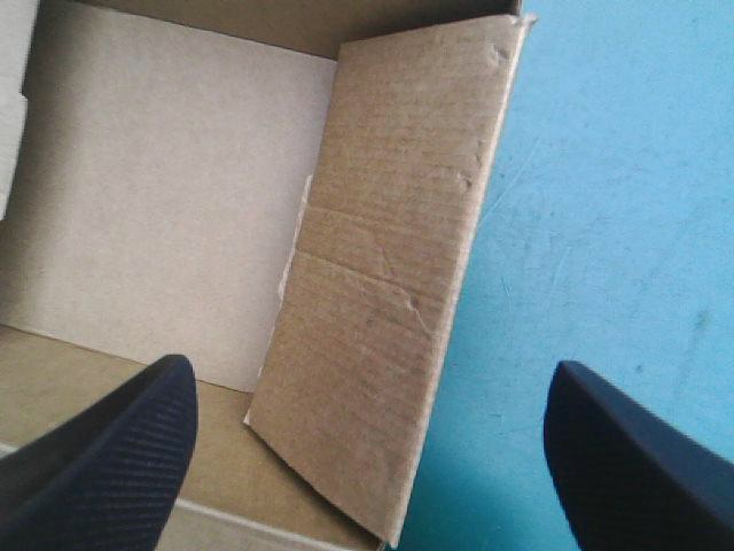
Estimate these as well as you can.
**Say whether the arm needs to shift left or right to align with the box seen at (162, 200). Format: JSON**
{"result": "left"}

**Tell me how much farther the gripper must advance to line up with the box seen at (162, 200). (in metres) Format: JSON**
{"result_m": 0.181}

